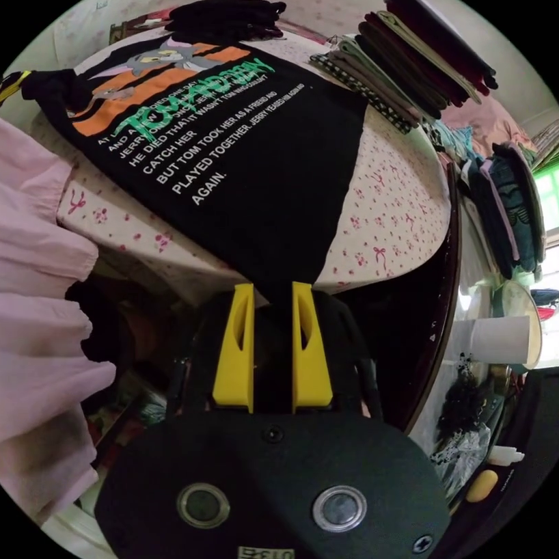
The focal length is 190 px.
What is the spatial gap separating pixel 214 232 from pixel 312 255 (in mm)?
108

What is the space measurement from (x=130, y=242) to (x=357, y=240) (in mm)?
266

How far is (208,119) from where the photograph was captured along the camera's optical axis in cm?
19.9

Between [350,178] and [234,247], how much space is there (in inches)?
8.53

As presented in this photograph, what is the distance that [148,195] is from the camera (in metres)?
0.159

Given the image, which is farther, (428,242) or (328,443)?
(428,242)

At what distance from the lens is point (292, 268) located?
19.9 cm

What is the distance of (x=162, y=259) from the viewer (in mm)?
160

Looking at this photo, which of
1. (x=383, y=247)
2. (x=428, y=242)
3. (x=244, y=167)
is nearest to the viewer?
(x=244, y=167)

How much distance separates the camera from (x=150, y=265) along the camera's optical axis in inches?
6.60

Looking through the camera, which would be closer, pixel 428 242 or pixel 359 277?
pixel 359 277

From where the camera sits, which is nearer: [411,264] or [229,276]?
[229,276]

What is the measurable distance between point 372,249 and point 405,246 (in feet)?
0.304

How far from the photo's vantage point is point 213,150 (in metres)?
0.193

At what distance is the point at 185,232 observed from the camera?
0.168 meters

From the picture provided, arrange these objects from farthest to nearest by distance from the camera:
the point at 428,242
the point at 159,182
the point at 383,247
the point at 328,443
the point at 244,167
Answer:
the point at 428,242, the point at 383,247, the point at 244,167, the point at 159,182, the point at 328,443

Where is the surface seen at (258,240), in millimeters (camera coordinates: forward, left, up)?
(192, 21, 40)

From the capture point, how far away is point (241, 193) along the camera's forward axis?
19.5 centimetres

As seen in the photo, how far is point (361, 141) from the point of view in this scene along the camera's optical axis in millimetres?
309

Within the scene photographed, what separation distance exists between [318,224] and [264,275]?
94 millimetres

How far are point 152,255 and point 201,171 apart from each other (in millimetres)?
107

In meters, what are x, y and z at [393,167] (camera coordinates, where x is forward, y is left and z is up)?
(0.333, -0.248, 0.243)

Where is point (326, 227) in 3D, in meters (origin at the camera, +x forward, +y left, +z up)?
(0.226, -0.058, 0.064)
